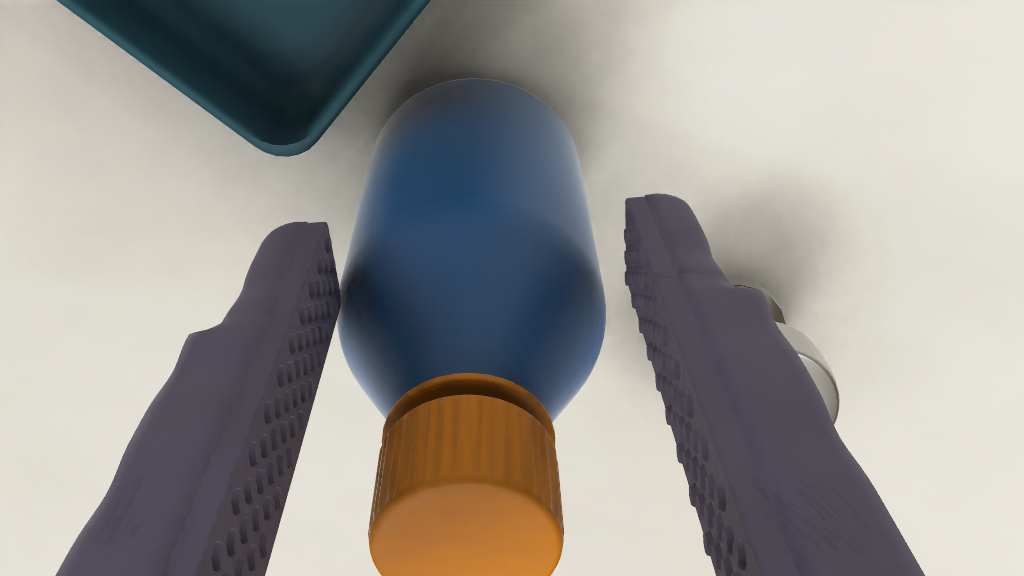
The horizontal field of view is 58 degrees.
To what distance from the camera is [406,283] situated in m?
0.16

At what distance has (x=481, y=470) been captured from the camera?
125 millimetres

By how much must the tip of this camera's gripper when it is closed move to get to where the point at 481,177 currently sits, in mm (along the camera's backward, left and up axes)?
(-4, 0, 14)

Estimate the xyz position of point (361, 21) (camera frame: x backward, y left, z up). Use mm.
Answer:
(-215, 35, 62)

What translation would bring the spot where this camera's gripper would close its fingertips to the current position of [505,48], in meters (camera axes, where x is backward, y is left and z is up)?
(-0.054, -0.004, 0.051)

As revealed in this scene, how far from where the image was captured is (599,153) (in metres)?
0.23

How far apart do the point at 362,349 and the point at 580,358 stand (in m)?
0.04

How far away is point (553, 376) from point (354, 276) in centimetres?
4.1

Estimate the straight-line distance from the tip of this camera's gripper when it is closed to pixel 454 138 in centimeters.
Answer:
3.1

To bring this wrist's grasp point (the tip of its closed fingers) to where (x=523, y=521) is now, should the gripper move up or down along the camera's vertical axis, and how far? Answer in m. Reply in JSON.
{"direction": "down", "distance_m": 0.039}

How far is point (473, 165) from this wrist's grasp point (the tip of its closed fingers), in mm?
19

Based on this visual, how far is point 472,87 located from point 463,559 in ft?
0.38

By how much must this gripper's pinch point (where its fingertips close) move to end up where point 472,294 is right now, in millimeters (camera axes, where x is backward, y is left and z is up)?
(15, 1, -8)

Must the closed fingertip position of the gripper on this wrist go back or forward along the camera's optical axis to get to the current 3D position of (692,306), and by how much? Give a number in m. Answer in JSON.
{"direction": "back", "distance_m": 0.042}

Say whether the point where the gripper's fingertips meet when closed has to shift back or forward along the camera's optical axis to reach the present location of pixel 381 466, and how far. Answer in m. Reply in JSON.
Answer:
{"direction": "back", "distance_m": 0.032}

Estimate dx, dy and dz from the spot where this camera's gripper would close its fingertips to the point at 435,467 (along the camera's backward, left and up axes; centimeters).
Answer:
(4.2, 0.5, -3.1)

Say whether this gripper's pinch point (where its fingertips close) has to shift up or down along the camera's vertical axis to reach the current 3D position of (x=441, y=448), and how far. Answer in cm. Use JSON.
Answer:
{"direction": "down", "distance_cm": 2.9}

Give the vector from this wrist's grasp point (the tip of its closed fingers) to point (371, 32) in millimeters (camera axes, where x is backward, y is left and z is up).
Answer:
(-47, 27, 53)

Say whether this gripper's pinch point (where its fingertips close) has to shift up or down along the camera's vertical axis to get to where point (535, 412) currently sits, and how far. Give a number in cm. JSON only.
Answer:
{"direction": "down", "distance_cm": 2.6}

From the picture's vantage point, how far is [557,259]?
6.41 inches
